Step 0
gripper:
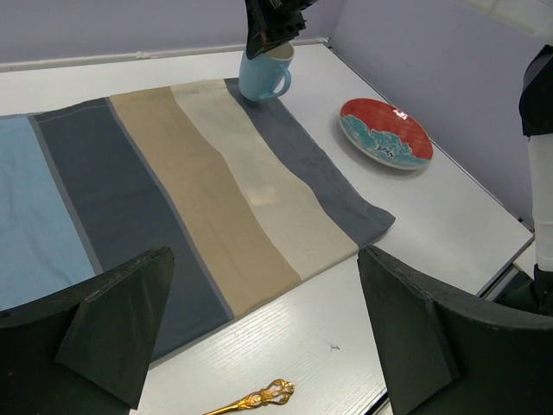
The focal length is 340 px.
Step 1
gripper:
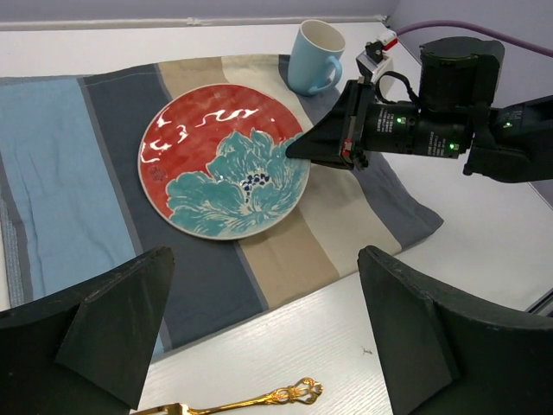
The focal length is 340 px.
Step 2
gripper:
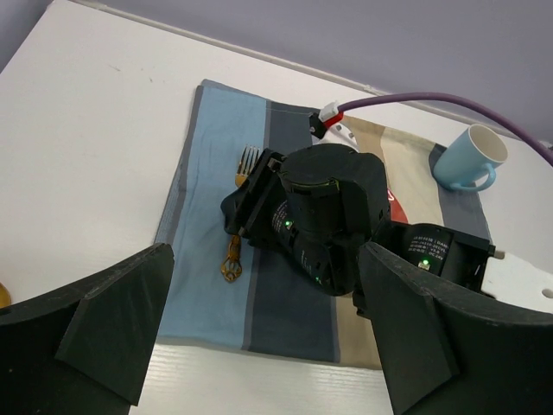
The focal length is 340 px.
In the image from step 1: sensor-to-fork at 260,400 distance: 34.0cm
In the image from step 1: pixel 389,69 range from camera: 42.4cm
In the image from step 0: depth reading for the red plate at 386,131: 73.8cm
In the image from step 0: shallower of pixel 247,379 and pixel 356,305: pixel 247,379
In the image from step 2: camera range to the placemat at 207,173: 46.0cm
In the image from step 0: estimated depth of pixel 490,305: 8.0cm
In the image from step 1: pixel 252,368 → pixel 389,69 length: 38.9cm
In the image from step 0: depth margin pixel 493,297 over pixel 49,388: 47.3cm
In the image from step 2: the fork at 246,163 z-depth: 48.7cm
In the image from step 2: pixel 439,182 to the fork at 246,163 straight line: 36.0cm
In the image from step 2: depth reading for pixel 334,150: 24.7cm
